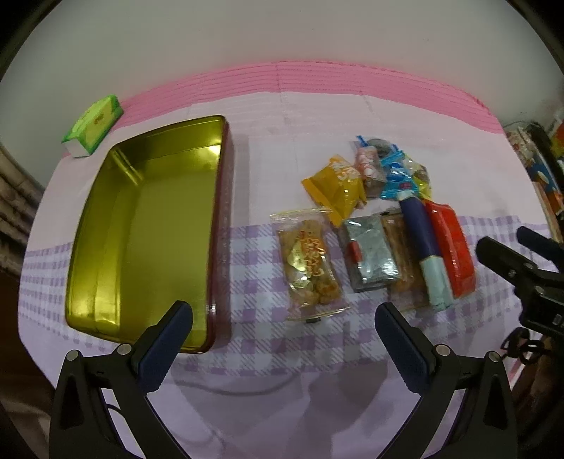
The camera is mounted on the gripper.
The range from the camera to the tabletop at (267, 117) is twenty-seven centimetres.
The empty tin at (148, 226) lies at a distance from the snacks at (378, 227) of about twenty-four centimetres.
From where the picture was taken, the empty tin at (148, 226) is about twenty-one centimetres away.
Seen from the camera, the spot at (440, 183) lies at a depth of twenty-three centimetres.
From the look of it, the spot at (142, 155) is twenty-four centimetres from the camera.
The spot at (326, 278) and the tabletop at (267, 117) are twenty-four centimetres apart.
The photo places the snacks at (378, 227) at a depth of eighteen centimetres.
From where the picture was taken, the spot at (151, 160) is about twenty-five centimetres away.
